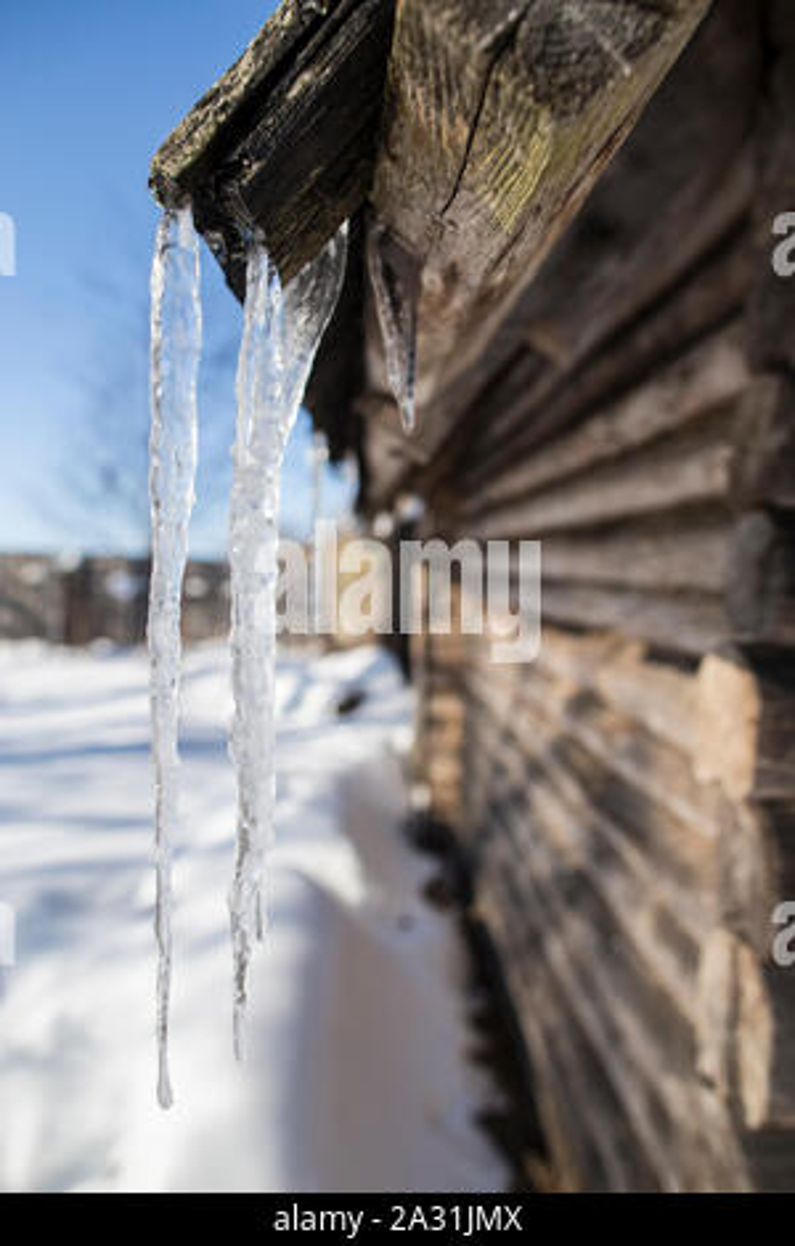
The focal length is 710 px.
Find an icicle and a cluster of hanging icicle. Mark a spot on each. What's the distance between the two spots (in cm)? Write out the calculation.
Icicle: pixel (173, 550), depth ~ 40.1 cm
Cluster of hanging icicle: pixel (253, 550), depth ~ 41.2 cm
Gap across the image ~ 4.2 cm
Depth gap = 41.2 - 40.1 = 1.1 cm
Total distance = sqrt(gap across the image**2 + depth gap**2) = sqrt(4.2**2 + 1.1**2) = 4.3 cm
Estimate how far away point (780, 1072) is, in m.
0.482
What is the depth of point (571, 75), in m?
0.269
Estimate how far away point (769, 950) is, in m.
0.489
